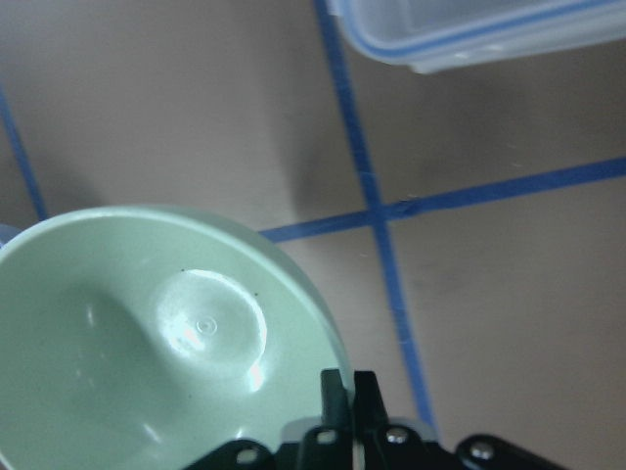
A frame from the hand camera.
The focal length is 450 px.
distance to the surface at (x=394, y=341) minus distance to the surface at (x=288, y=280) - 14.2 centimetres
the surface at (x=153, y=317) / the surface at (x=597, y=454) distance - 27.9 centimetres
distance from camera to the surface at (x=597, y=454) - 28.1 centimetres
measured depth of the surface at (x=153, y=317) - 22.0 centimetres
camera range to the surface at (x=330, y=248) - 29.1 centimetres
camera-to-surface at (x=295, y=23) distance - 26.1 centimetres
